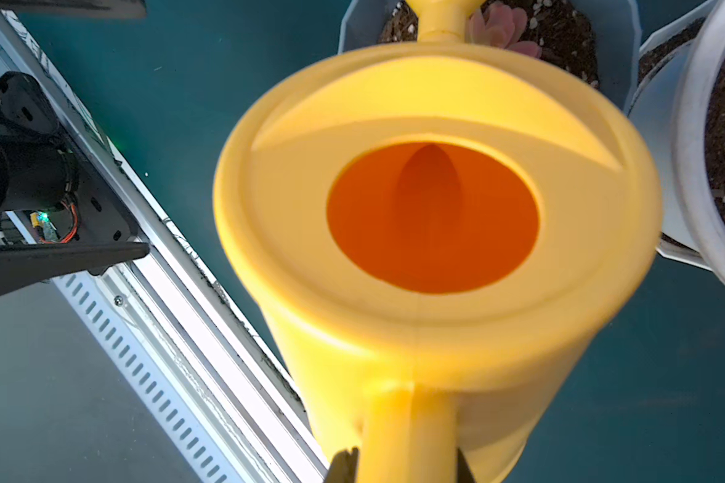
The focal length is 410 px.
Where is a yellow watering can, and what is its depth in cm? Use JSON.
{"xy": [449, 139], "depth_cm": 9.1}
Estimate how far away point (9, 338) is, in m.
0.457
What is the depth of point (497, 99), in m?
0.093
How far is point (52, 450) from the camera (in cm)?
45.9
